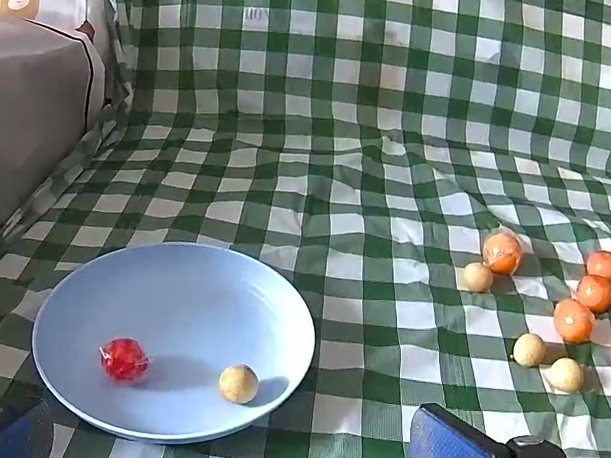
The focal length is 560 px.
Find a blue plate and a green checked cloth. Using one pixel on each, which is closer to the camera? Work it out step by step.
Blue plate: at (204, 308), depth ≈ 43.1 cm
Green checked cloth: at (388, 45), depth ≈ 64.3 cm
Compare the depths: 43.1 < 64.3
Closer: blue plate
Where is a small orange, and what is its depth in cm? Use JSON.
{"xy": [572, 318], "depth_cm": 39.9}
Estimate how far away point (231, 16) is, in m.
0.662
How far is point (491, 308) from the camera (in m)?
0.443
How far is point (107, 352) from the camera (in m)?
0.360
